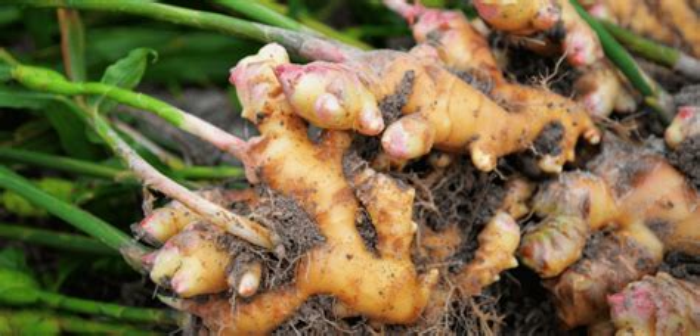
- range the fresh ginger root at x=440, y=109 to the pink ginger bud at x=331, y=96: 6.1 cm
- the pink ginger bud at x=331, y=96 z-depth: 53.3 cm
- viewer distance to the fresh ginger root at x=440, y=109: 57.1 cm
- the spot at x=514, y=143 / the green plant stem at x=139, y=162 distance: 17.1 cm
- lens-to-green plant stem at x=139, y=162 distance: 54.7 cm
- the spot at x=547, y=99 distance to camera: 60.5 cm
